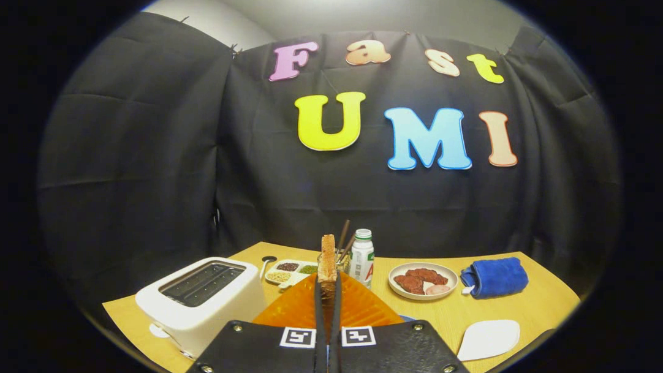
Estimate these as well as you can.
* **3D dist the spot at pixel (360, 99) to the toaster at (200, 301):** 94.0 cm
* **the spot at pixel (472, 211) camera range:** 67.0 cm
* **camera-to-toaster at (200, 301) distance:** 16.6 cm
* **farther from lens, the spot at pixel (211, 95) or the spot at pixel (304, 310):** the spot at pixel (211, 95)
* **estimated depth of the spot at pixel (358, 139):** 81.6 cm
